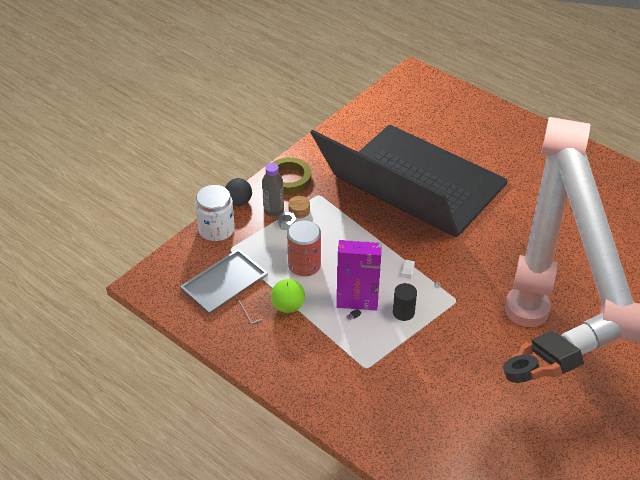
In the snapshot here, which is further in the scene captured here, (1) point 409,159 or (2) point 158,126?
(2) point 158,126

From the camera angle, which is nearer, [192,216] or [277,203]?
[277,203]

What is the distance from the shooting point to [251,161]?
3.611 meters

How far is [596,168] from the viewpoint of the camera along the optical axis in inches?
95.30

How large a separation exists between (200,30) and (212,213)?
2.222m

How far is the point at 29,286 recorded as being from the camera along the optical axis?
3.178m

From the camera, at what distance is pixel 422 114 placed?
2.569 meters

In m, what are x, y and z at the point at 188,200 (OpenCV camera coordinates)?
(-0.469, -0.141, 3.464)

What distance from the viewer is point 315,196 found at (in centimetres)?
234.4

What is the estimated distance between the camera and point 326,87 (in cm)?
392.7

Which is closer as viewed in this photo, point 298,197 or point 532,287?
point 532,287

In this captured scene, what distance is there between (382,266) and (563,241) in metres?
0.430

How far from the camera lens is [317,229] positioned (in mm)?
2111

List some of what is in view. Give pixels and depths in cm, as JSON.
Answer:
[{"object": "ball", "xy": [239, 191], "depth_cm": 227.6}, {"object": "laptop", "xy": [422, 165], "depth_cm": 240.9}]

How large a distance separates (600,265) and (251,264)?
2.555 ft

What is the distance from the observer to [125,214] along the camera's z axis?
3413 millimetres

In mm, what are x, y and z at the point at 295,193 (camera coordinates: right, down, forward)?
(-59, -113, 2353)

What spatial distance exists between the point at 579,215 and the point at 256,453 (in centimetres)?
131.3
